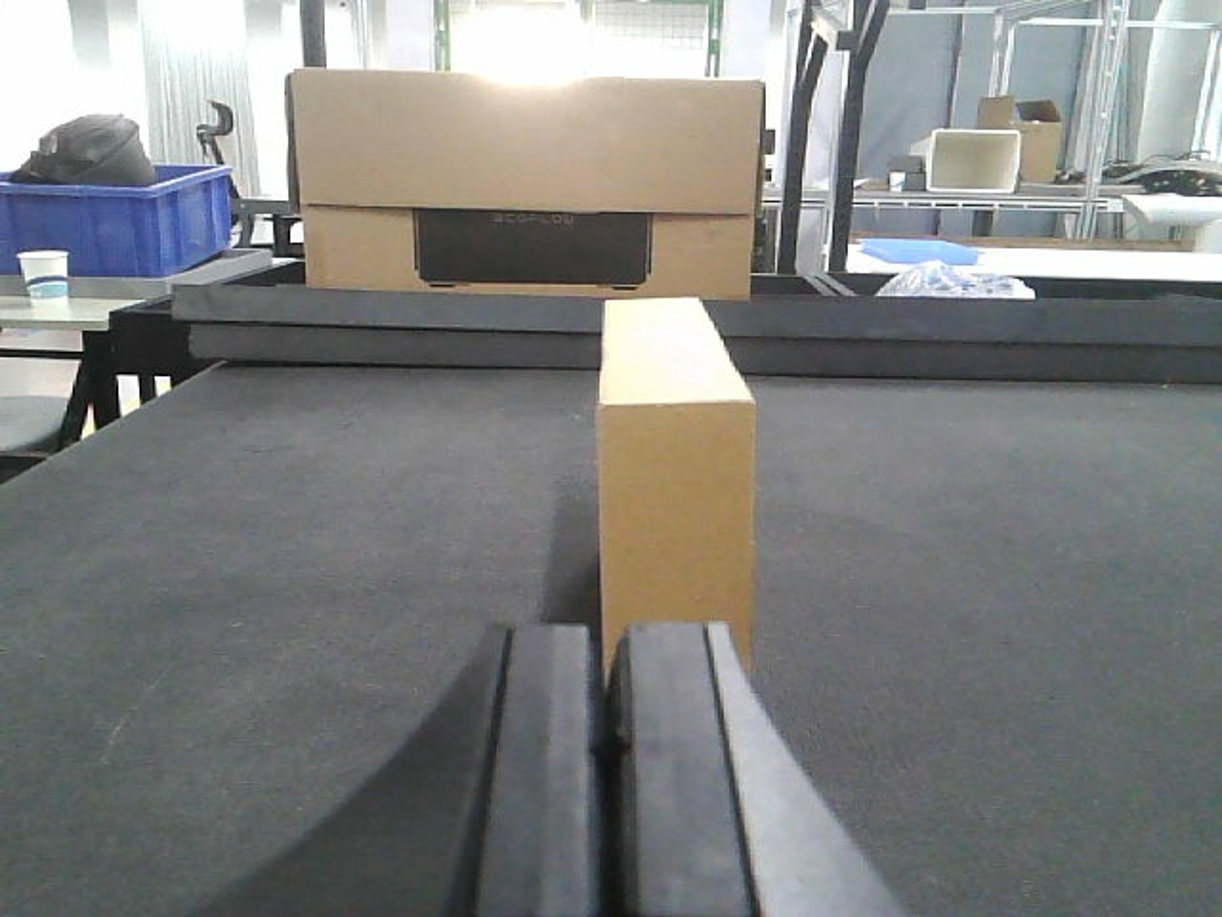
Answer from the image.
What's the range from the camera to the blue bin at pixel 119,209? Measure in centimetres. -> 158.2
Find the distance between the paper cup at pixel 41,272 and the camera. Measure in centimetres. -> 146.1
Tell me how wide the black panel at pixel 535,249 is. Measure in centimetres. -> 7.2
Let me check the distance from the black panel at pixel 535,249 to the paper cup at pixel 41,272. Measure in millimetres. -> 914
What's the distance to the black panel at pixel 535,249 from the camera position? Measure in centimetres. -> 100.3
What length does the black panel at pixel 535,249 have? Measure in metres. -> 0.247
